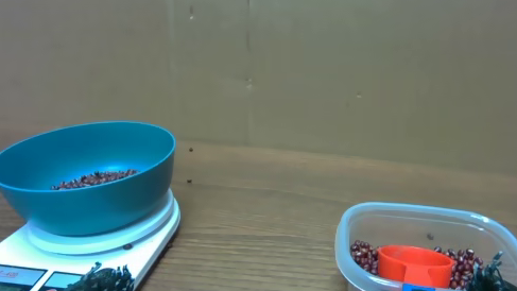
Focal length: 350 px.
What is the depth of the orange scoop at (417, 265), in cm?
27.6
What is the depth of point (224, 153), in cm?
60.9
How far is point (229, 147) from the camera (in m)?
0.635
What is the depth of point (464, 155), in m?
0.591
